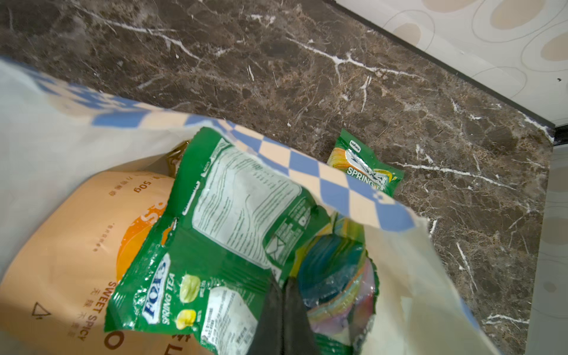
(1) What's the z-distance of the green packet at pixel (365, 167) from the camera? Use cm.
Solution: 31.7
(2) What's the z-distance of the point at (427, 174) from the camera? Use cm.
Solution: 36.8
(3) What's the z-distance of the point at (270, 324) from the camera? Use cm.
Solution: 6.5
